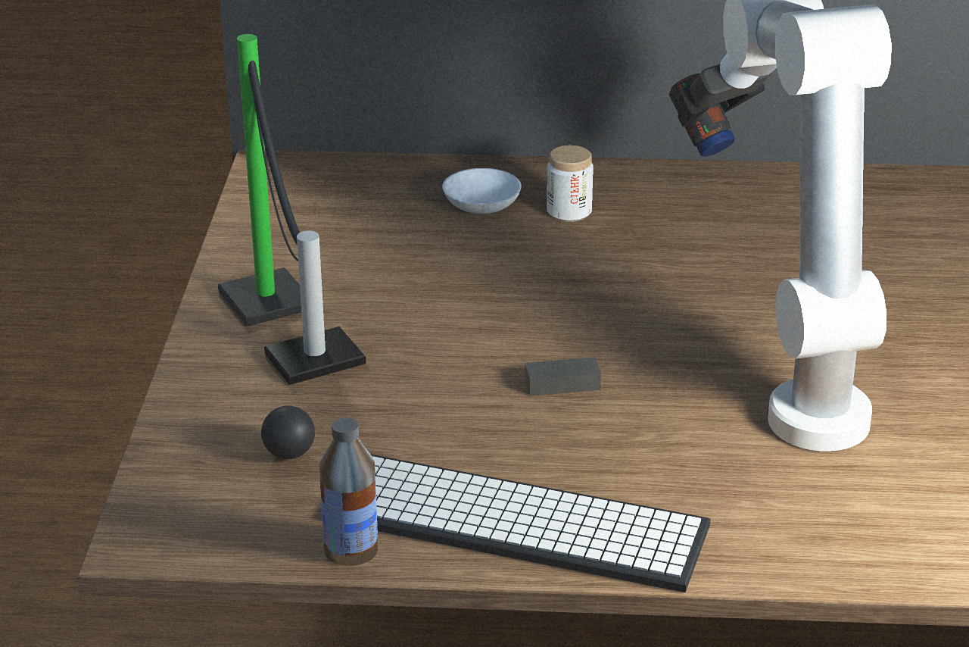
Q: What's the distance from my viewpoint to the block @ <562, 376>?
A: 2.51 metres
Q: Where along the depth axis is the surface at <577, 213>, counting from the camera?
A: 2.91 metres
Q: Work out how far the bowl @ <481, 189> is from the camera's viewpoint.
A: 3.00 metres
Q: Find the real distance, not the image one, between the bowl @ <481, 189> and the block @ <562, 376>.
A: 0.57 metres
